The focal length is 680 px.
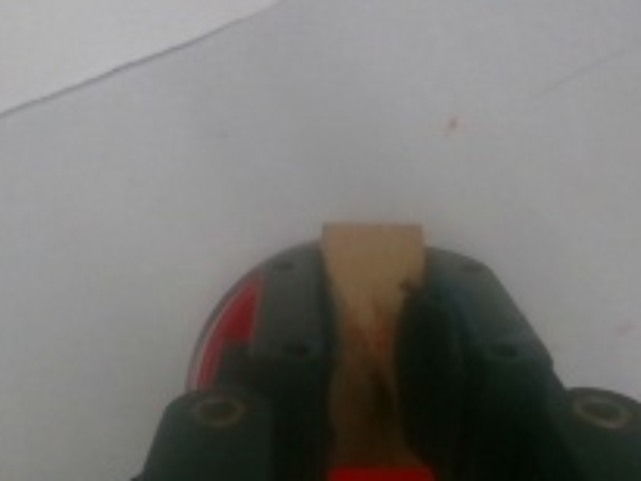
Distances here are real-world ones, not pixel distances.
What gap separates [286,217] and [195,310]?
3.4 centimetres

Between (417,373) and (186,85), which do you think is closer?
(417,373)

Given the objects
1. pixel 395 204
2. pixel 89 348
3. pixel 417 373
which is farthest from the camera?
pixel 395 204

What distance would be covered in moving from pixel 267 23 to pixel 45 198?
8.0cm

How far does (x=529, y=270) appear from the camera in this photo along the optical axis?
0.184 metres

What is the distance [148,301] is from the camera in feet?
0.552

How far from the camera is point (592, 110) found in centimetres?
20.4

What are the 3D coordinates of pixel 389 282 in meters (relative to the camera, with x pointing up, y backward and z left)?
(-0.006, -0.098, -0.010)

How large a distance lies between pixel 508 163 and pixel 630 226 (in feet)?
0.126

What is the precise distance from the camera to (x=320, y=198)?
0.183 m

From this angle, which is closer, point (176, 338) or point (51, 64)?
point (176, 338)

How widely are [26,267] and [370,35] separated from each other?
4.54 inches

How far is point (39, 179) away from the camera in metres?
0.175

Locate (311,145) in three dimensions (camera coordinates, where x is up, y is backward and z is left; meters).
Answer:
(0.026, -0.188, 0.003)

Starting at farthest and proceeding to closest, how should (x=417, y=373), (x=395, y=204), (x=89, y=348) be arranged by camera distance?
(x=395, y=204)
(x=89, y=348)
(x=417, y=373)

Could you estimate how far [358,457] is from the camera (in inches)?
3.60

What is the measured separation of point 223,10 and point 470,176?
8.5cm

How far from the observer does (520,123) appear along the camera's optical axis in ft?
0.654

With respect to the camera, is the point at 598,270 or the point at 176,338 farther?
the point at 598,270

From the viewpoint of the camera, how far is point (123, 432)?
157mm

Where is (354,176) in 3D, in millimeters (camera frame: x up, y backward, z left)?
(17, -187, -9)

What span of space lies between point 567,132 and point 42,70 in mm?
148

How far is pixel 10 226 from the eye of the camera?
0.559 feet
